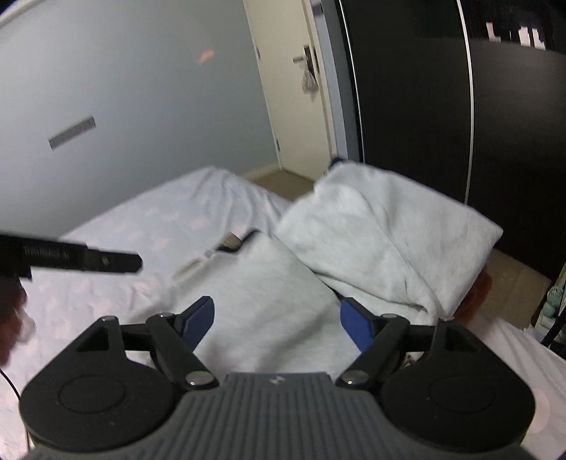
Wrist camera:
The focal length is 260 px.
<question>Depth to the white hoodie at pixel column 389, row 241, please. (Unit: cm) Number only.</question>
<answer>29.2</answer>
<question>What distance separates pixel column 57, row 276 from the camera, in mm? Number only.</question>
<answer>742</answer>
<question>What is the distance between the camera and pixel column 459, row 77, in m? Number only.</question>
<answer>0.831</answer>
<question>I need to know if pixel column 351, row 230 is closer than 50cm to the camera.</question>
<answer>Yep.</answer>
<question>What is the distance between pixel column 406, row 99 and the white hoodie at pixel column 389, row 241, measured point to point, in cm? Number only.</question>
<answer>127.1</answer>
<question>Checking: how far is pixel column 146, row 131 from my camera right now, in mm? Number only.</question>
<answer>1748</answer>
